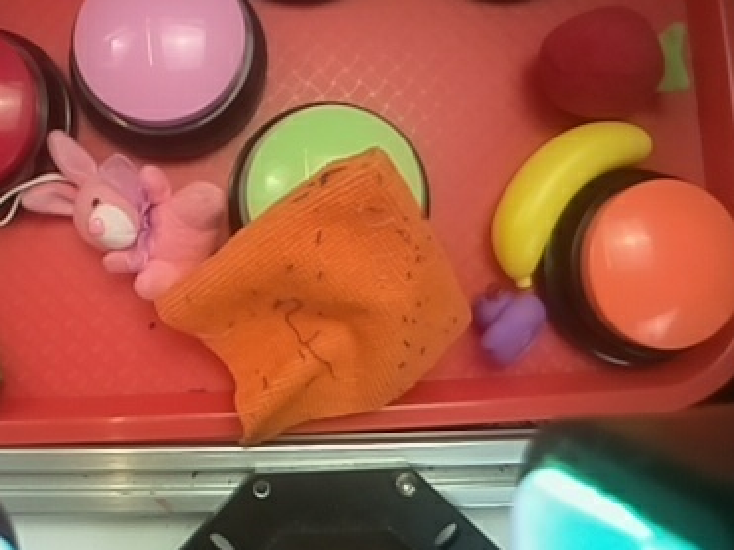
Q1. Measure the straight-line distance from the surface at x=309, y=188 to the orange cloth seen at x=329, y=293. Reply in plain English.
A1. The distance separating the surface at x=309, y=188 and the orange cloth seen at x=329, y=293 is roughly 0.04 metres.

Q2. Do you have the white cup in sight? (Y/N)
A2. N

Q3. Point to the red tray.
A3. x=72, y=372

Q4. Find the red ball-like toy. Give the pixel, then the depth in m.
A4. x=598, y=62, 0.28 metres

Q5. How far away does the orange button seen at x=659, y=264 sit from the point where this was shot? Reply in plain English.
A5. The orange button seen at x=659, y=264 sits 0.28 metres from the camera.

